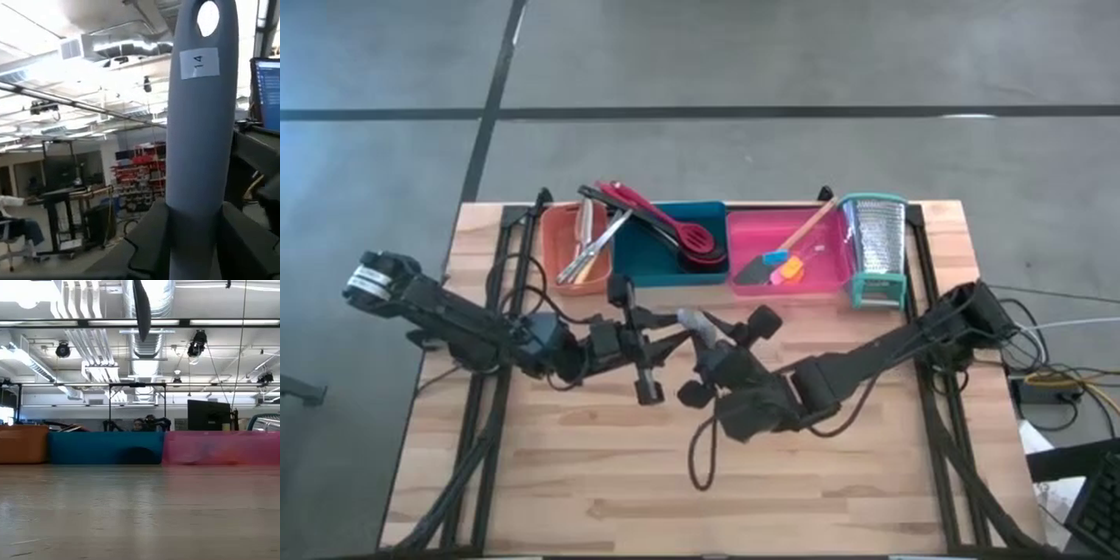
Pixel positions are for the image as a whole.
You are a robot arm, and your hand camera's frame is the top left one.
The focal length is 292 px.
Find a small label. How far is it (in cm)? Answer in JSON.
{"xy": [202, 63], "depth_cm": 8.3}
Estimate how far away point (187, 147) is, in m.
0.089
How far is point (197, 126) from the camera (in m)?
0.087
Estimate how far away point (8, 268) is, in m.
3.735
